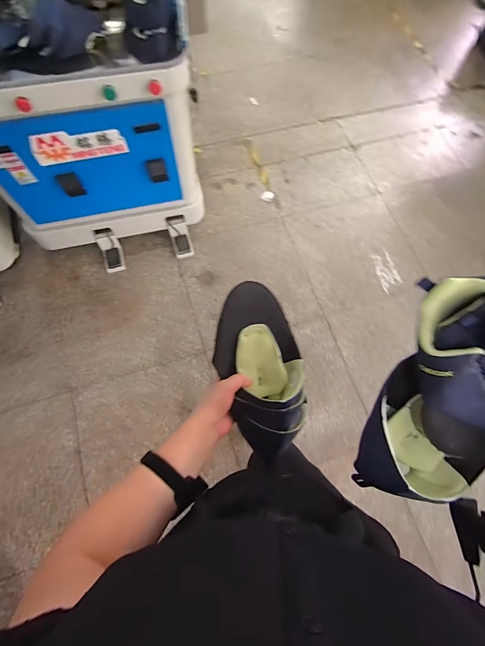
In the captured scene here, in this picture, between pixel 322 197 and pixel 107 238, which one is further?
pixel 322 197

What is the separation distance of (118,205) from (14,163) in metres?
0.384

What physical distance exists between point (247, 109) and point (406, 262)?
1.356 metres

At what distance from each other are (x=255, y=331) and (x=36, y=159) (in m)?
1.047

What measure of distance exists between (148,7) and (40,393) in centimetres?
140.2

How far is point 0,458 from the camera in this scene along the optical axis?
1.298 metres

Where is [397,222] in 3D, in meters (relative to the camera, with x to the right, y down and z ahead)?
(0.898, -0.583, 1.834)

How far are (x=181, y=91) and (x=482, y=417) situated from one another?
121.2cm

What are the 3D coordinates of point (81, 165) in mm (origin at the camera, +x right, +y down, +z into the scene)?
(-590, -578, 1161)

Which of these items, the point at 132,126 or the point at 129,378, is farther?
the point at 129,378

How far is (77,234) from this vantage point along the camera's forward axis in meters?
1.468

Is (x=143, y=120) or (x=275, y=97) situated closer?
(x=143, y=120)

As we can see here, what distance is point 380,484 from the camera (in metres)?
0.386

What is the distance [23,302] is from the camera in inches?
58.52

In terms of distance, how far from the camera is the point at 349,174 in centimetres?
193.0

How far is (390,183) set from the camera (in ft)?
6.203

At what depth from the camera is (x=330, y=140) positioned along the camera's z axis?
200.4cm

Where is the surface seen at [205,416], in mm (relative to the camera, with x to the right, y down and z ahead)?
(-54, 138, 468)

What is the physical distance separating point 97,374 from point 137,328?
10.53 inches

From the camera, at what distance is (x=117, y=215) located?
56.16 inches

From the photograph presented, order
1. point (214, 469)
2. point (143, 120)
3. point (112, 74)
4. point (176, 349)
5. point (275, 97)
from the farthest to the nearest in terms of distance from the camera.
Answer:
point (275, 97)
point (176, 349)
point (214, 469)
point (143, 120)
point (112, 74)

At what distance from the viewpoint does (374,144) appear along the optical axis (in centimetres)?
209.7

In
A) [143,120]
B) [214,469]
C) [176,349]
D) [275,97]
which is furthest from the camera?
[275,97]
